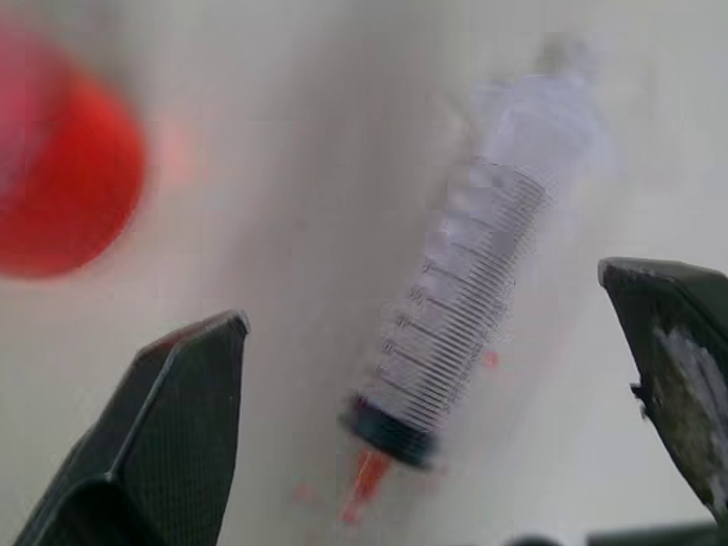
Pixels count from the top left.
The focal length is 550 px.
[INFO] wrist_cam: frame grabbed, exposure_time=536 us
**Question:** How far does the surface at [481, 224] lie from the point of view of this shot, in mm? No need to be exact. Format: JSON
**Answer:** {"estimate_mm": 177}

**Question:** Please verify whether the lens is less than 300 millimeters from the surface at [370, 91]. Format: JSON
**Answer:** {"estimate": true}

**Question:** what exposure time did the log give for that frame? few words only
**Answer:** 536 us exposure

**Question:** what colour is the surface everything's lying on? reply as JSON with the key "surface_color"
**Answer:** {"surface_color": "off-white"}

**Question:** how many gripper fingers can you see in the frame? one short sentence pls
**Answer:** There are two gripper fingers in view.

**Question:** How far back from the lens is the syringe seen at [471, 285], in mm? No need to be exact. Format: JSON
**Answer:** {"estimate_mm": 174}

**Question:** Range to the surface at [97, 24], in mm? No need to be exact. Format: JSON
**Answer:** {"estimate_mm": 225}

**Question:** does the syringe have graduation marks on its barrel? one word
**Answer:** Yes

